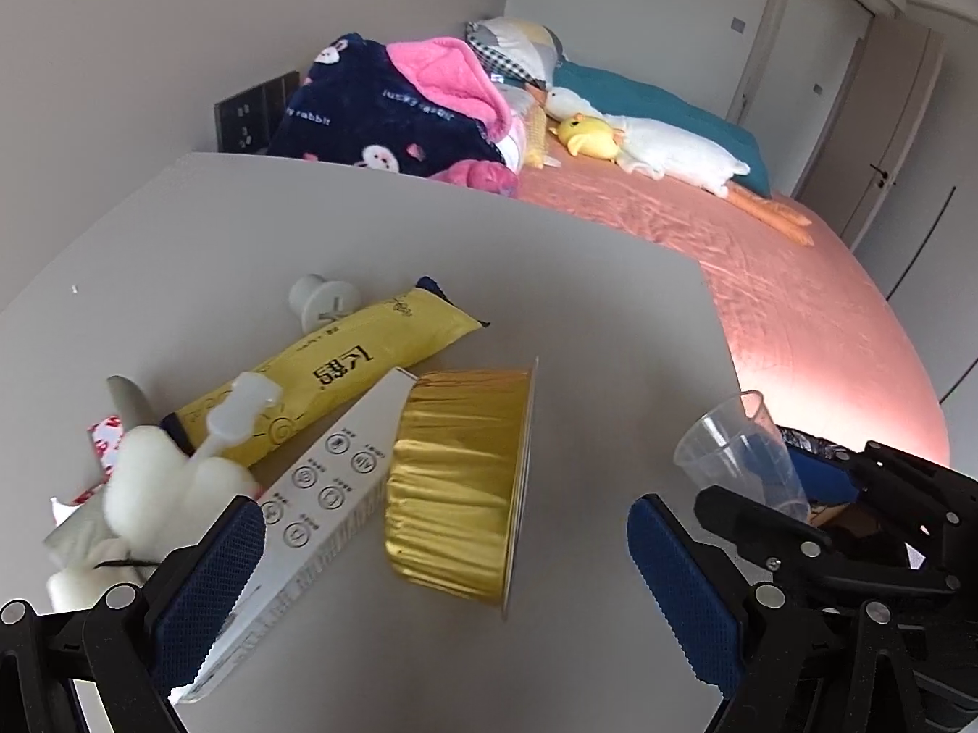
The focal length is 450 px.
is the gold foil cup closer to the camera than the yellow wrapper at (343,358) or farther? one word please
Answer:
Closer
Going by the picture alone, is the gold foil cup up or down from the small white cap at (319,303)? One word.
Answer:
Down
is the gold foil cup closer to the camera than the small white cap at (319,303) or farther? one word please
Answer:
Closer
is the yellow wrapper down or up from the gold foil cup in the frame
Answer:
Up
